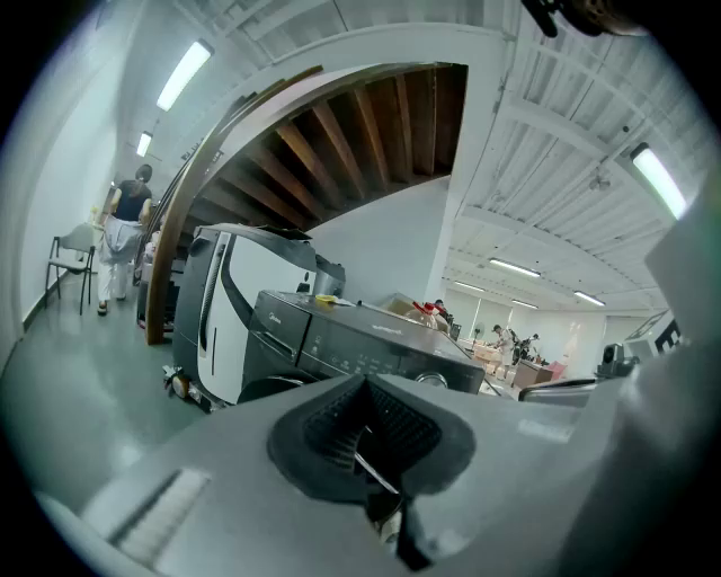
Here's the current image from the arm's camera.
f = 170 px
Q: Please tell me the depth of the washing machine near (362, 345) as seen from the camera.
A: Somewhere near 32 centimetres.
Q: How far apart, point to point, are pixel (299, 200) and pixel (310, 238)?
A: It's about 86 centimetres.
Q: I'm trying to tell which is farther from the camera, pixel (337, 143) or pixel (479, 289).
A: Pixel (479, 289) sits farther back.
Q: How far into the scene is pixel (299, 200), counting from the camera?
A: Approximately 144 centimetres.
